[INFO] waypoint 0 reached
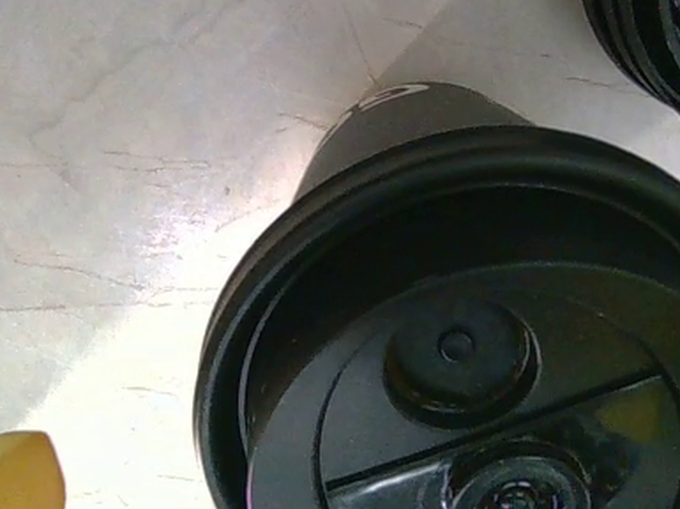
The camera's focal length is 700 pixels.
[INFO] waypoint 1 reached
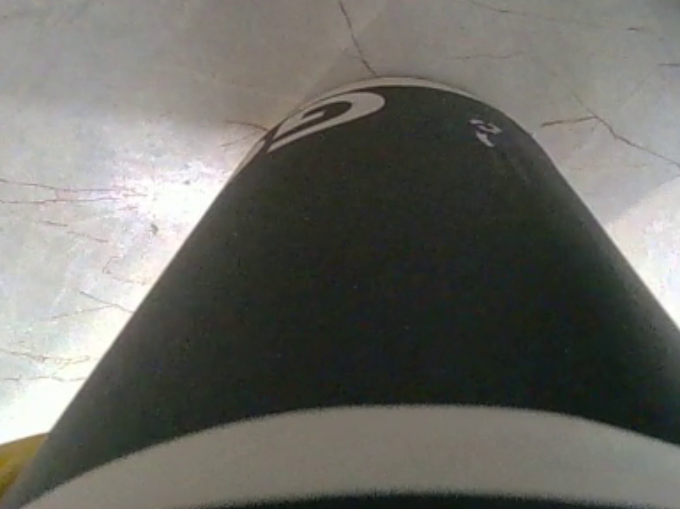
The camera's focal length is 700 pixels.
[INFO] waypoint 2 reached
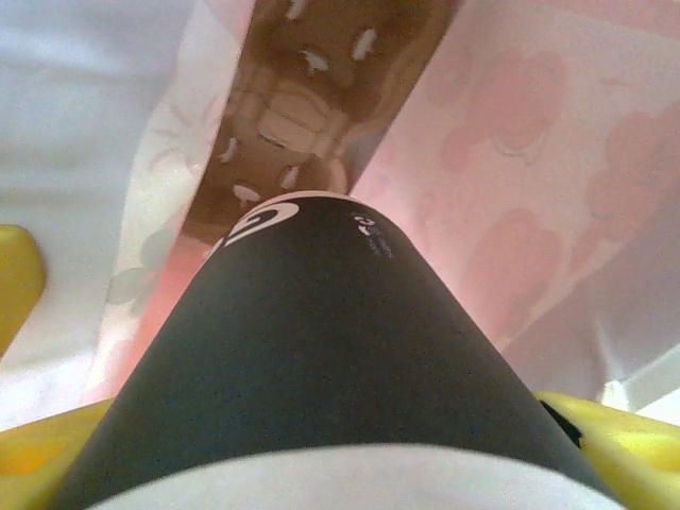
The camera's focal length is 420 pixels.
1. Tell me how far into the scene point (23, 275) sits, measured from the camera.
The camera is 3.1 inches from point (23, 275).
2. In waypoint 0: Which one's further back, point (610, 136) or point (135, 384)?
The more distant is point (135, 384).
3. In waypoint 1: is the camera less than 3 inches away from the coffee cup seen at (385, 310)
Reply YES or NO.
YES
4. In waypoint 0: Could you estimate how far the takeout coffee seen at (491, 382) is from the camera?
Maybe 3.8 inches.
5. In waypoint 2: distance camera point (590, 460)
Its depth is about 2.6 inches.
